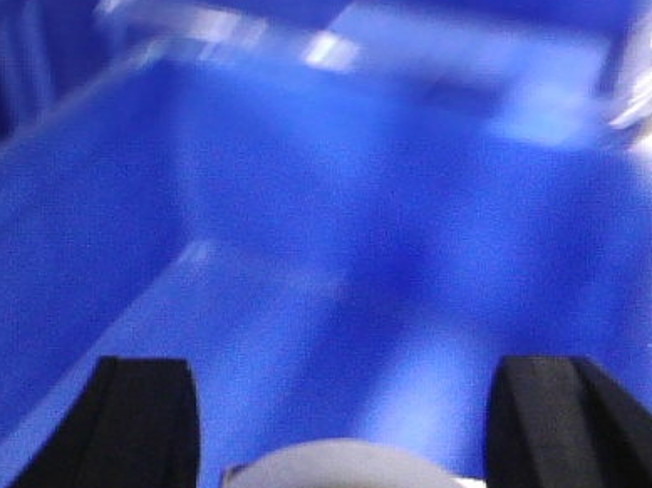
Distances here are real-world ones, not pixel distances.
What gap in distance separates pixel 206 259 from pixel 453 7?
49.0cm

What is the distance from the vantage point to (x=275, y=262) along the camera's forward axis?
0.58 metres

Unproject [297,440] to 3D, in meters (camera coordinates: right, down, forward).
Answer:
(-0.016, 0.110, 0.474)

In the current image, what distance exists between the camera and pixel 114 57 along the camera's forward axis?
58.1 centimetres

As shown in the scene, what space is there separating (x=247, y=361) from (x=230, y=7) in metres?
0.32

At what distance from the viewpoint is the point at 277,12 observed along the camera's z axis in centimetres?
76.6

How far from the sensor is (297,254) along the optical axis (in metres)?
0.57

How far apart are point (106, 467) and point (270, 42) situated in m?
0.45

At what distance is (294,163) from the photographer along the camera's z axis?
0.54 metres

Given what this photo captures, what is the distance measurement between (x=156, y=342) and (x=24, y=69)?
0.23 metres

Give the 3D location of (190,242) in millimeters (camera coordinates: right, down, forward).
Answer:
(-96, -1, 589)

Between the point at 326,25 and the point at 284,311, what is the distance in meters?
0.44

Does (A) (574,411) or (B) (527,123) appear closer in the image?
(A) (574,411)

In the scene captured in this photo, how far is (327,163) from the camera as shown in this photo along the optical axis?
526mm

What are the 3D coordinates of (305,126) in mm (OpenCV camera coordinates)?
(-13, -74, 516)

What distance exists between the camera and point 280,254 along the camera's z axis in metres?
0.57

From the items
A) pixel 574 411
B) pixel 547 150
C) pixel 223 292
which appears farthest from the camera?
pixel 223 292

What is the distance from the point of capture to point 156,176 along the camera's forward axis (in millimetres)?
537

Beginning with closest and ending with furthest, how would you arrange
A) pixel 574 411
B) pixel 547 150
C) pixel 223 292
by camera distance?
pixel 574 411 → pixel 547 150 → pixel 223 292

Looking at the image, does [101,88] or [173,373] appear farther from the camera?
[101,88]

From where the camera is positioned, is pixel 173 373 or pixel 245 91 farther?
pixel 245 91

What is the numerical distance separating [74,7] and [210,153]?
7.63 inches

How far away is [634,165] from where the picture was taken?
1.443ft
